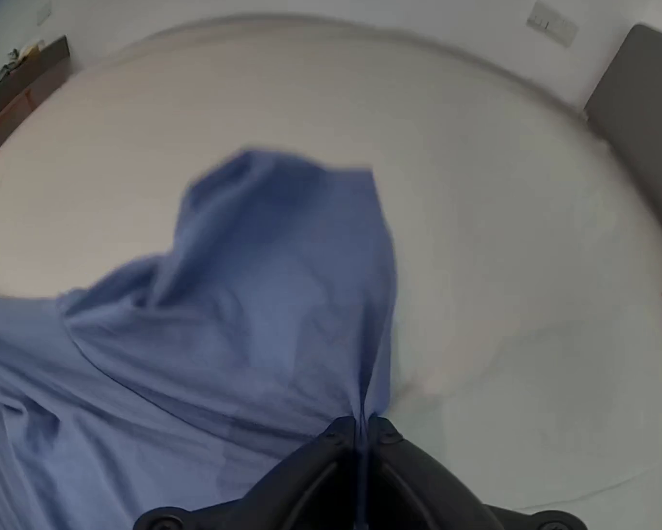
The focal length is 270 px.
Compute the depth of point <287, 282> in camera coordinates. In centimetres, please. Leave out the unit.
15
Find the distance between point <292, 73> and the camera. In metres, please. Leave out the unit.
0.33
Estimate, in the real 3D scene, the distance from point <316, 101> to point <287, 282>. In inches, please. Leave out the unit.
9
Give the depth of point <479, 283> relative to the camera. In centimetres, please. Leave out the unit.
17
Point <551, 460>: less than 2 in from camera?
No
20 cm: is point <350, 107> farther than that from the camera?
Yes
